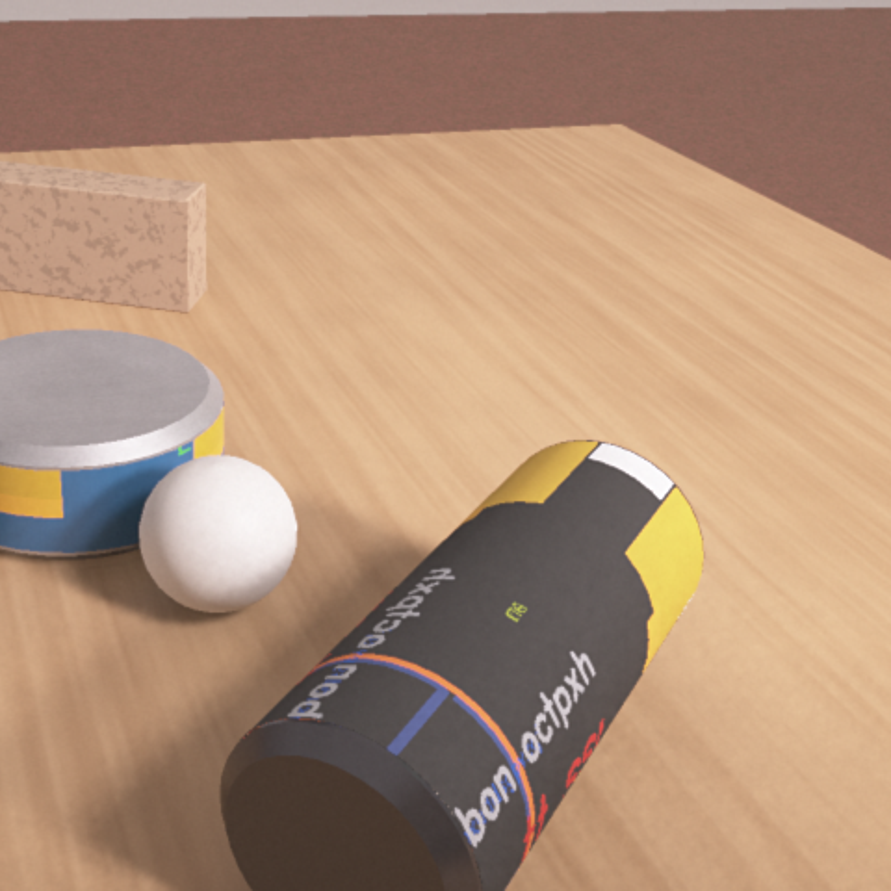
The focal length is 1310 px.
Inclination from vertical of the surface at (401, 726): 76°
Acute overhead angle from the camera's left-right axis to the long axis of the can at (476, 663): 63°
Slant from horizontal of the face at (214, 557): 75°
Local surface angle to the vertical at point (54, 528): 0°
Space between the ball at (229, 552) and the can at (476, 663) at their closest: 39 mm
